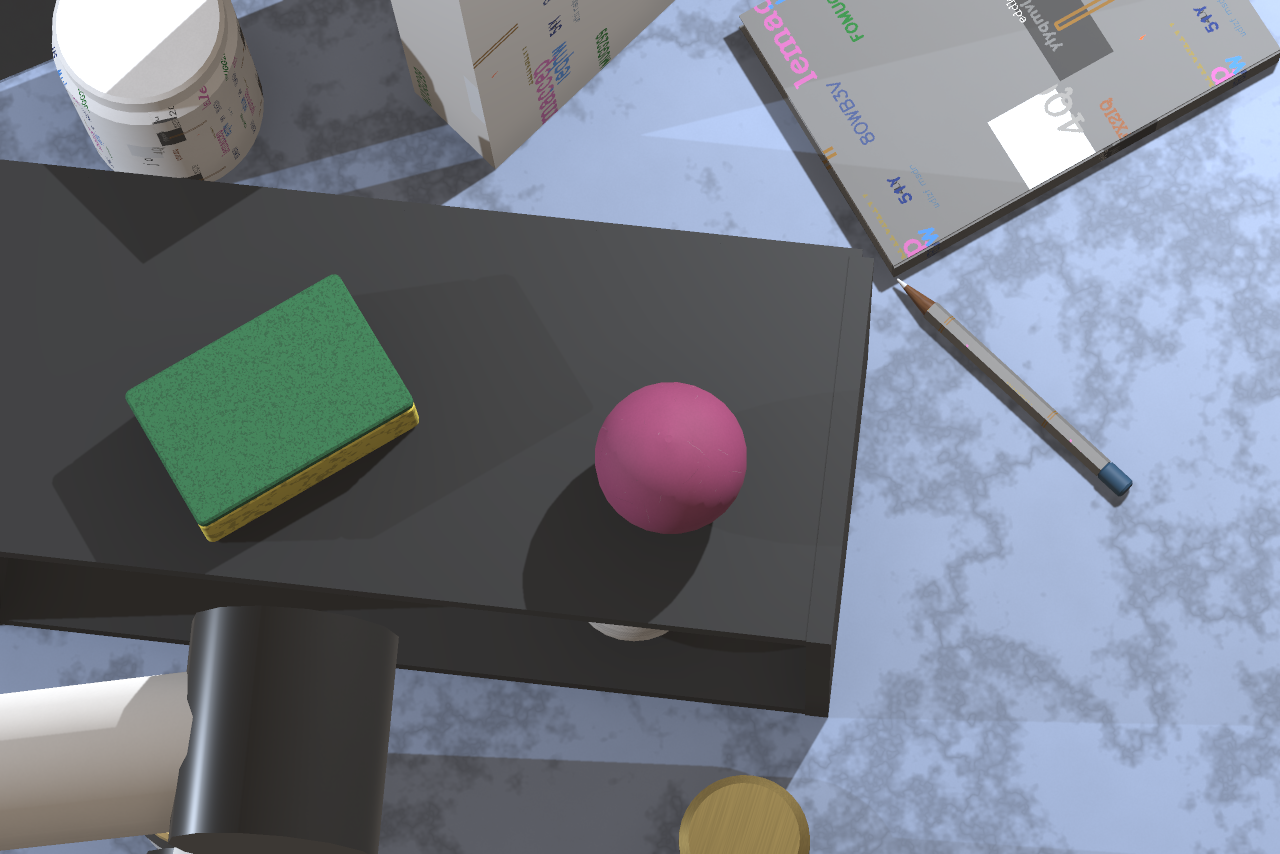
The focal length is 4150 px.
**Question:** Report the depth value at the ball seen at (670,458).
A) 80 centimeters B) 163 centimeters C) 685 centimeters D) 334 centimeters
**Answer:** B

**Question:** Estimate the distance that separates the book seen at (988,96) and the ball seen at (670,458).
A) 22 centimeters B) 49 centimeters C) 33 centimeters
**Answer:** C

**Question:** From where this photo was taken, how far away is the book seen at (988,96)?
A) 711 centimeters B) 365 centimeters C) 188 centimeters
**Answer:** C

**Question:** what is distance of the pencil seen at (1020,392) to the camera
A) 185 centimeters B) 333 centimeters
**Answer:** A

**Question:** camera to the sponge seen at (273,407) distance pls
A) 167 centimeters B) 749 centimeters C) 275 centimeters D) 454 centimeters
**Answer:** A

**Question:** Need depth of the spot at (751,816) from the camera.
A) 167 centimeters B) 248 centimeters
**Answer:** A

